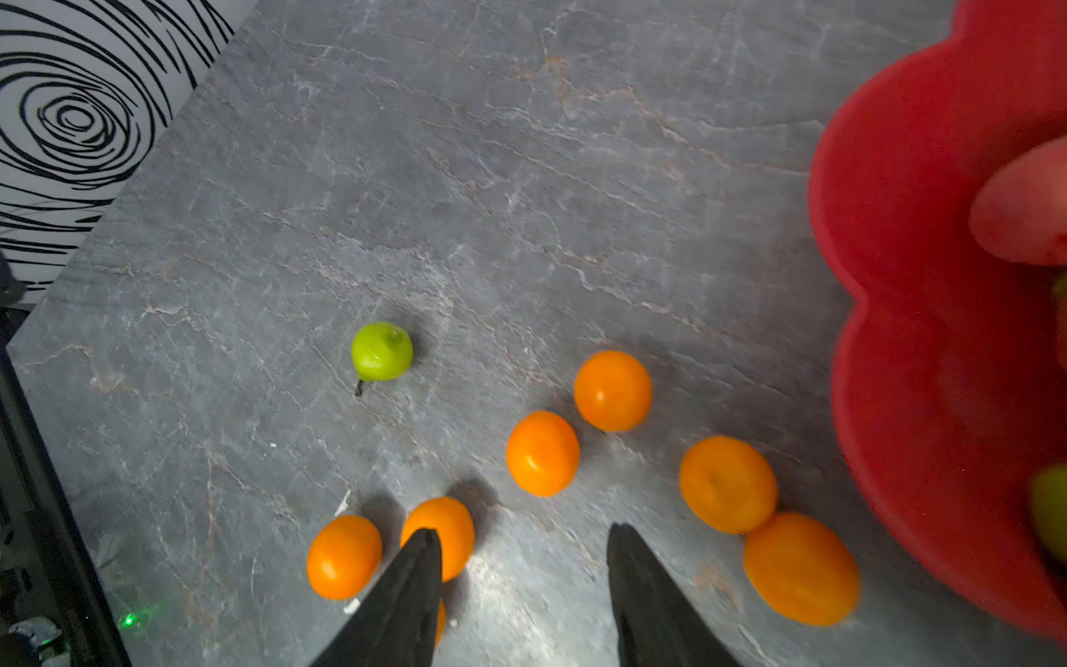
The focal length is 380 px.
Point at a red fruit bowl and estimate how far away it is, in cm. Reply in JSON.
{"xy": [950, 381], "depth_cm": 14.2}
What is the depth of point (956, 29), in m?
0.123
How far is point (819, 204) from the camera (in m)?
0.122
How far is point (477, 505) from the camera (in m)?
0.185
